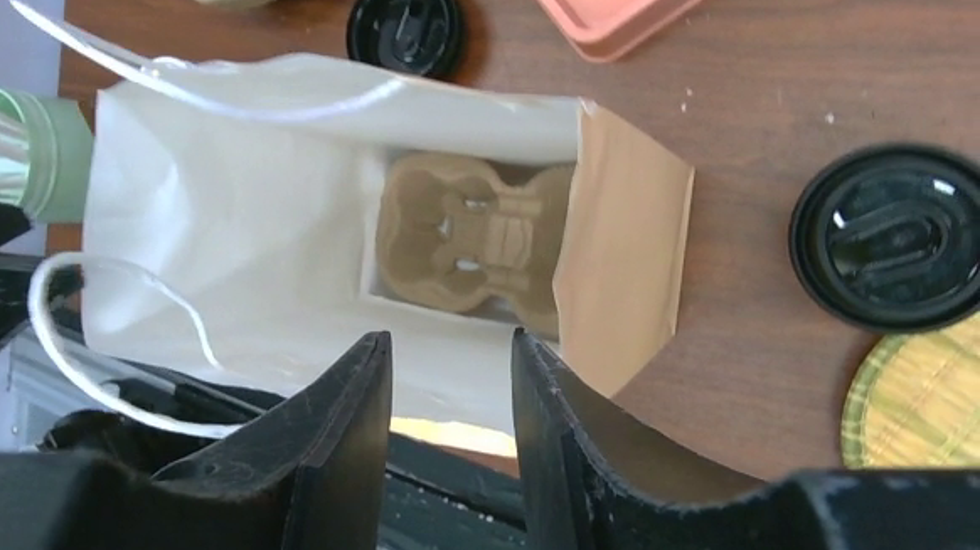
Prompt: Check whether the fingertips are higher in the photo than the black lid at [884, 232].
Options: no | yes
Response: no

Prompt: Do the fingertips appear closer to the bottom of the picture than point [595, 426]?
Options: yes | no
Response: no

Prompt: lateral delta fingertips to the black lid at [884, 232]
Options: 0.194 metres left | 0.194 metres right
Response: 0.194 metres right

